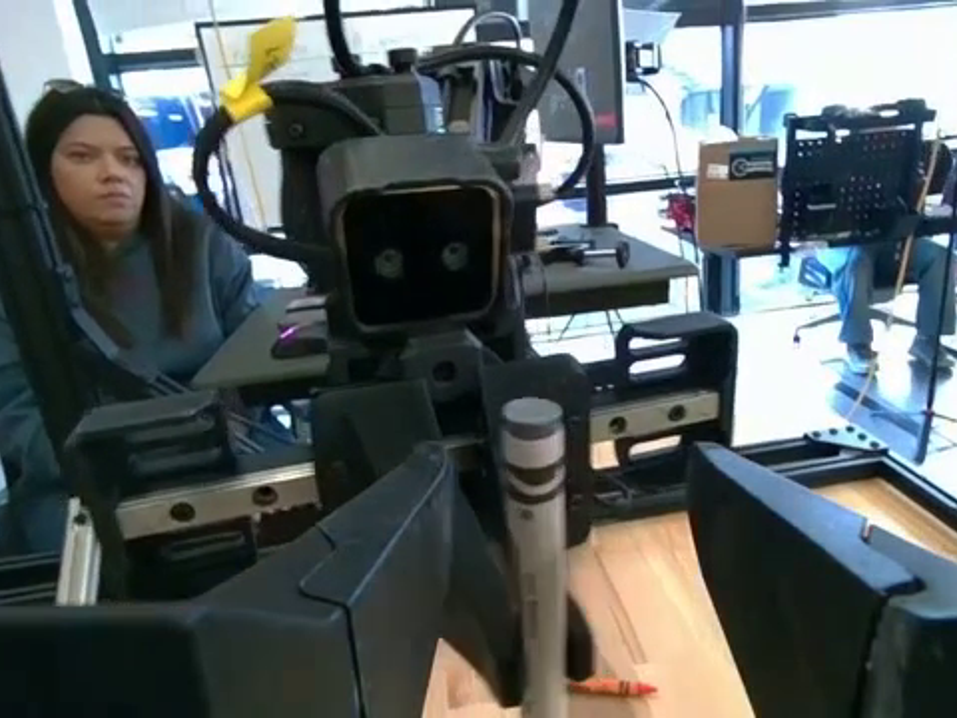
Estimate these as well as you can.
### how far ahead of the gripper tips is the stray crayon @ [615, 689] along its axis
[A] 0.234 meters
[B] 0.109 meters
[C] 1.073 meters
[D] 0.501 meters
A

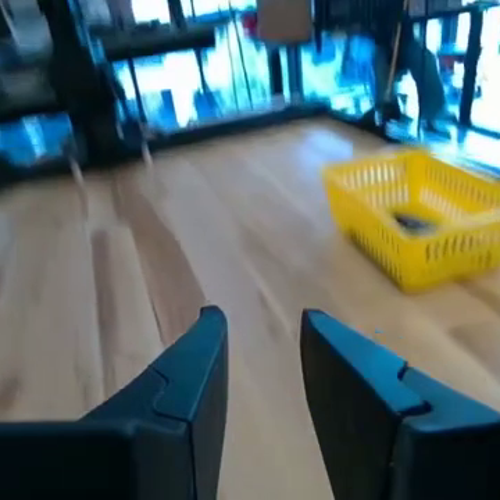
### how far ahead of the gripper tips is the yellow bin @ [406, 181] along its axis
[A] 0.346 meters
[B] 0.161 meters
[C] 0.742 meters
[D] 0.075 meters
A

